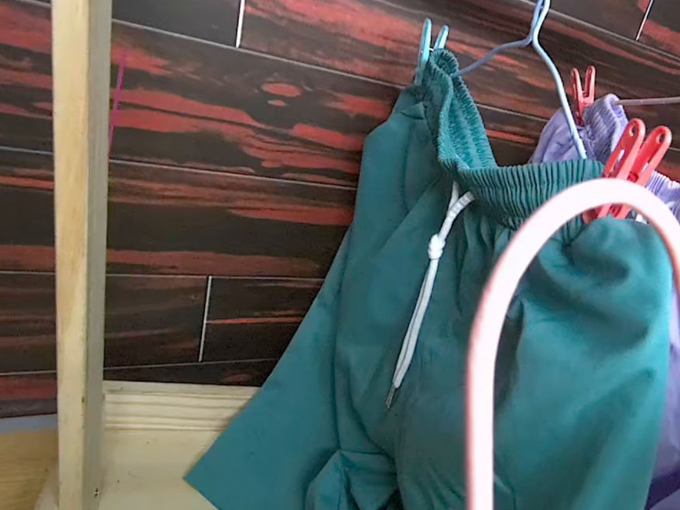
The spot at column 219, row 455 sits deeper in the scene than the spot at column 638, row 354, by 0.34 m.
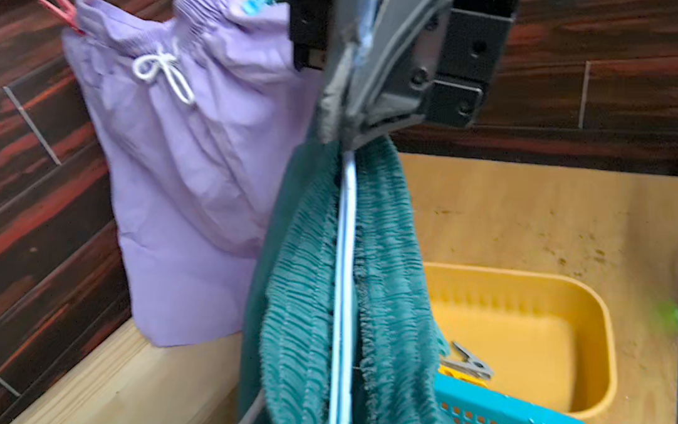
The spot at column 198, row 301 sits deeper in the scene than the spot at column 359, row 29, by 0.46 m.
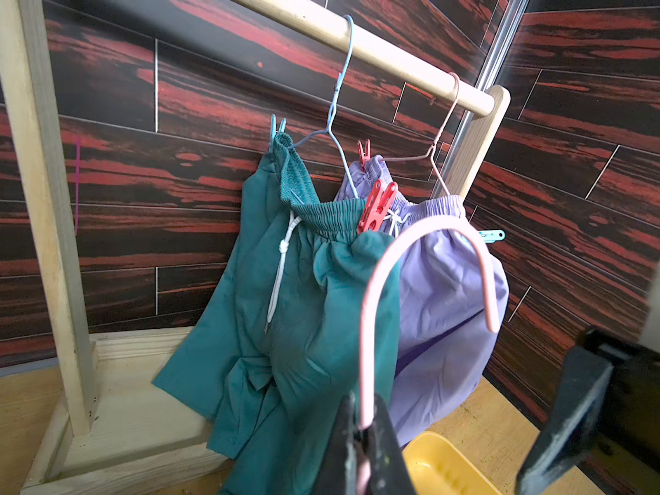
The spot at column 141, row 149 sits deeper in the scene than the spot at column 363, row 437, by 0.37 m.
